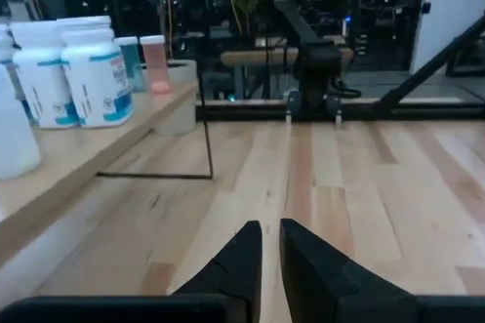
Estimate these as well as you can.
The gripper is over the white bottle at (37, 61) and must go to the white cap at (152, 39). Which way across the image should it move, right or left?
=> right
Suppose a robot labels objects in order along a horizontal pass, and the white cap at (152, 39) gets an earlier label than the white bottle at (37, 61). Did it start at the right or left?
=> right
